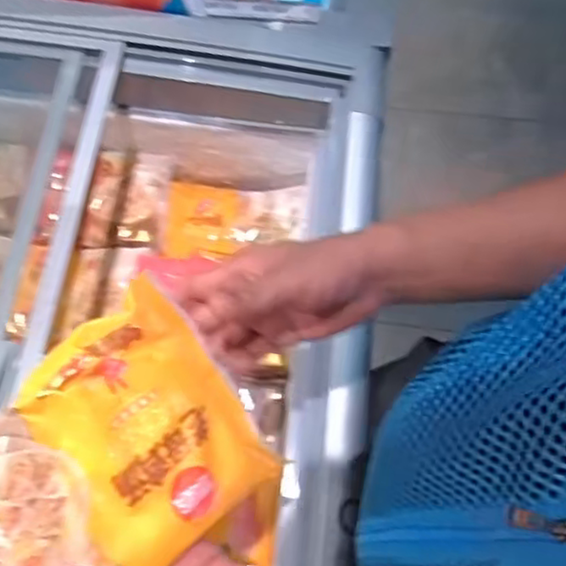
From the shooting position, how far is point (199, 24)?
80.9 cm

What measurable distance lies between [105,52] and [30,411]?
563mm

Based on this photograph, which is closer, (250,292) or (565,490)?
(565,490)

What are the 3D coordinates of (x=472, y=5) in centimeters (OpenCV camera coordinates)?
(56.6, -83.9, 195.7)

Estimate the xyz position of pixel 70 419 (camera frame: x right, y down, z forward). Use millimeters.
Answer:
(-124, 78, 383)

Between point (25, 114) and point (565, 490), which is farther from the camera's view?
point (25, 114)

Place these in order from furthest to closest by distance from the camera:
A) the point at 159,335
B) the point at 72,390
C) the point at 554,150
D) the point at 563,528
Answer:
1. the point at 554,150
2. the point at 159,335
3. the point at 72,390
4. the point at 563,528

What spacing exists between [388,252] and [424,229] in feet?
0.10

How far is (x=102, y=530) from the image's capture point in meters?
0.38

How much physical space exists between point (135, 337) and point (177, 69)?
521 millimetres

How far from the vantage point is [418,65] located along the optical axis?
1.90m

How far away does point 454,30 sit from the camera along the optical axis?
193.1cm

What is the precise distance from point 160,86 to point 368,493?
0.58 metres

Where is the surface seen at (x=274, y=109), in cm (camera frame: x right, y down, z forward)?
(-1.4, -23.5, 87.1)

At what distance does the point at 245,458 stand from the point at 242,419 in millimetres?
24

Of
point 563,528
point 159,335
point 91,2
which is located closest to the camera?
point 563,528

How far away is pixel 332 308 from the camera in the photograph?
0.46 m

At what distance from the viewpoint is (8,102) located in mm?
890

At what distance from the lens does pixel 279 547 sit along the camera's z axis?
0.76m

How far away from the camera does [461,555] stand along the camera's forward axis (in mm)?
375

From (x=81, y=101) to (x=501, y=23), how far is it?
1.53 m

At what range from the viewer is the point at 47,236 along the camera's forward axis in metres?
0.95

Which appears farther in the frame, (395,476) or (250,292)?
(395,476)
